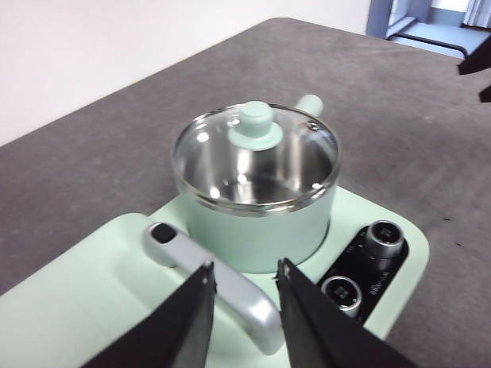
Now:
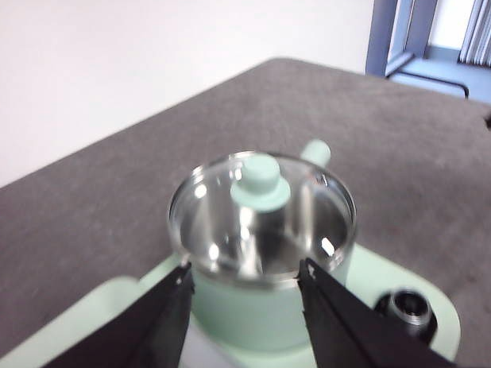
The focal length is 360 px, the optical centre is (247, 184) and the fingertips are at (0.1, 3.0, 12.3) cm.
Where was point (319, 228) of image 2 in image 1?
[307, 171]
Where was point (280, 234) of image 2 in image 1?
[272, 179]
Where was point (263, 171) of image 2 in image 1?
[258, 114]
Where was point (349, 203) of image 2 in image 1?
[334, 144]
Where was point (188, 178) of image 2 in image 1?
[191, 124]
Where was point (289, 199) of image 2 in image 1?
[281, 142]
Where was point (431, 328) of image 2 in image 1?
[403, 252]
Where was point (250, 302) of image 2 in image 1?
[247, 227]
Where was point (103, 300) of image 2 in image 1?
[116, 230]
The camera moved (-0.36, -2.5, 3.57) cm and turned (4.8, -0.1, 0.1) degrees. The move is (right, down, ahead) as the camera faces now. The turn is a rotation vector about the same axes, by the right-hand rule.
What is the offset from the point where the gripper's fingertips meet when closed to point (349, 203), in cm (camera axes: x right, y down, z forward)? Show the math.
Same point in image 1: (334, 144)
Lens distortion: small
Without the rotation = (334, 144) rotated by (-4.8, 0.1, -0.1) degrees = (334, 174)
Disparity in y = 174 - 203 = -29 px
Pixels from centre = 174 - 184 = -10 px
Depth = (focal length * move down - pixels from centre * move ahead) / disparity = (360 * (-2.5) - (-10) * 3.57) / (-29) = (-900 - (-35.7)) / (-29) = -864.3 / (-29) = 29.8 cm
Right of the camera = (x - centre x) * depth / focal length = (349 - 247) * 29.8 / 360 = 8.4 cm
Down from the camera = (y - centre y) * depth / focal length = (203 - 184) * 29.8 / 360 = 1.6 cm
From the fingertips = (right, down, depth) - fingertips = (8.4, 1.6, 29.8) - (0.1, 3.0, 12.3) = (8.3, -1.4, 17.5) cm
Between the fingers? no
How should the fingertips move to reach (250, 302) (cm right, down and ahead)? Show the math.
Same point in image 1: (247, 227)
Lens distortion: small
Without the rotation = (247, 227) rotated by (-4.8, 0.1, -0.1) degrees = (248, 258)
Disparity in y = 258 - 302 = -44 px
Pixels from centre = 258 - 184 = 74 px
Depth = (focal length * move down - pixels from centre * move ahead) / disparity = (360 * (-2.5) - 74 * 3.57) / (-44) = (-900 - 264.18) / (-44) = -1164.18 / (-44) = 26.5 cm
Right of the camera = (x - centre x) * depth / focal length = (250 - 247) * 26.5 / 360 = 0.2 cm
Down from the camera = (y - centre y) * depth / focal length = (302 - 184) * 26.5 / 360 = 8.7 cm
From the fingertips = (right, down, depth) - fingertips = (0.2, 8.7, 26.5) - (0.1, 3.0, 12.3) = (0.1, 5.7, 14.2) cm
Between the fingers? no
